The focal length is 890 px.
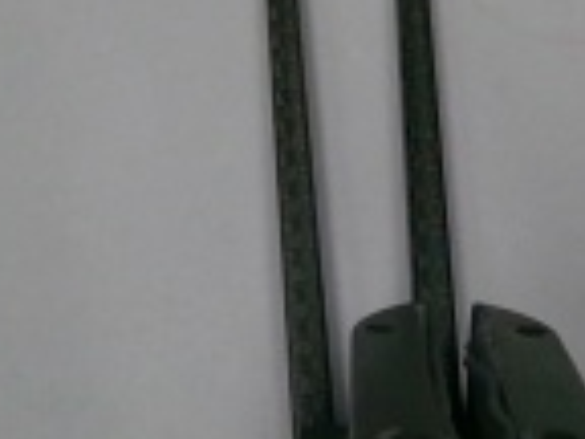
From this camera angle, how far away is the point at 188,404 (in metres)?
0.109

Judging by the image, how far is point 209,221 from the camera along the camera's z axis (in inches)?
4.74

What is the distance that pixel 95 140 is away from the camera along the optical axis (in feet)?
0.418

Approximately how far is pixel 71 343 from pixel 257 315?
0.94 inches

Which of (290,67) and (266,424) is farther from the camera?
(290,67)

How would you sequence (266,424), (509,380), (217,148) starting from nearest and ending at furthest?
(509,380)
(266,424)
(217,148)

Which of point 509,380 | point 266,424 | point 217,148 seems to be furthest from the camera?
point 217,148

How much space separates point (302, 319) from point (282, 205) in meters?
0.023

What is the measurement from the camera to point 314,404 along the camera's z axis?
0.089 metres

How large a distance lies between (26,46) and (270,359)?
2.53 inches

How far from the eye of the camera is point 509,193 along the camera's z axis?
120 millimetres

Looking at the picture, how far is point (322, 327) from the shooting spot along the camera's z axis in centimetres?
9.4

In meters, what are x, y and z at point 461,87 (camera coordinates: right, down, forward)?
(0.025, -0.019, 0.128)

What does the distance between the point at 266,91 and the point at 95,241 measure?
0.032 m

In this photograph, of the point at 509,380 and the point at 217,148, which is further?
the point at 217,148

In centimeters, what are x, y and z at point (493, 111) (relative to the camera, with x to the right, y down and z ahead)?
(2.9, -1.5, 12.6)

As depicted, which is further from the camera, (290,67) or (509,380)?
(290,67)

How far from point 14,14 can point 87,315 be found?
51 mm

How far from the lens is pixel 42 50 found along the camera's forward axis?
13.5 centimetres

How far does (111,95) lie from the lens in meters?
0.131

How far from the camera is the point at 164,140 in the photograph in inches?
5.00

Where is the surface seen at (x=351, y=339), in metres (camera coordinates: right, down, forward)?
(0.006, 0.012, 0.087)
